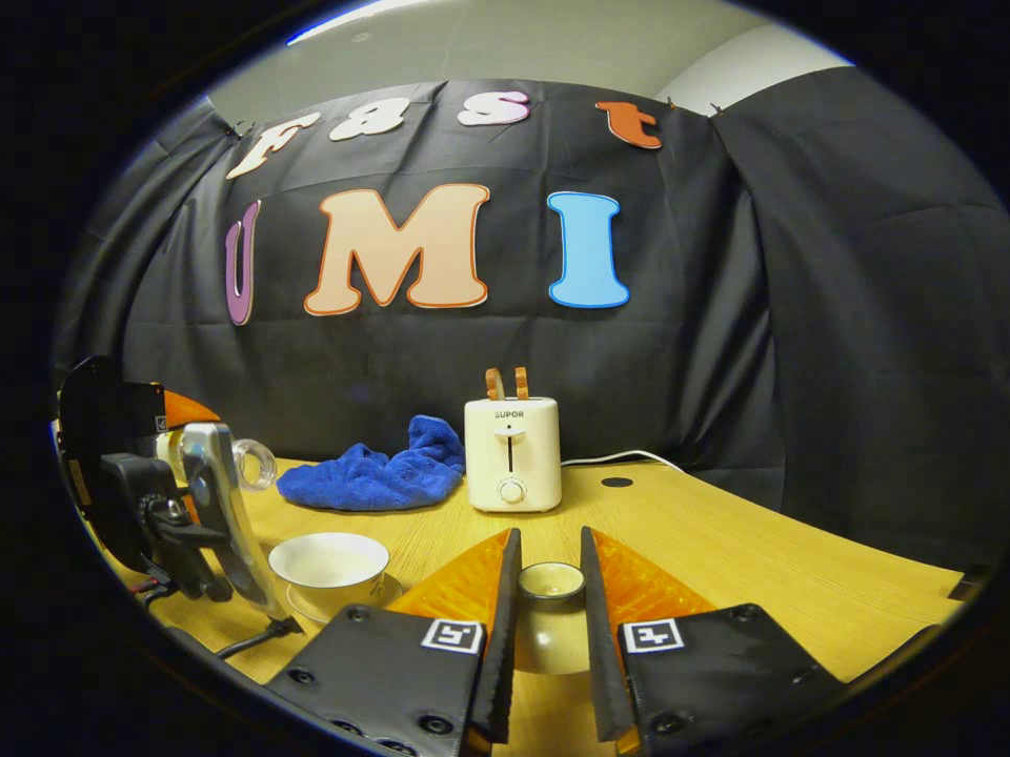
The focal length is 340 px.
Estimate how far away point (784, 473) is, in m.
0.628
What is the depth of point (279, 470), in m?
0.510
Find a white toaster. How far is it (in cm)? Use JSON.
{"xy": [513, 455], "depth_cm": 43.0}
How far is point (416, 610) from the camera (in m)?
0.071
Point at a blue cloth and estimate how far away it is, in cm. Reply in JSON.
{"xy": [372, 482], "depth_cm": 42.6}
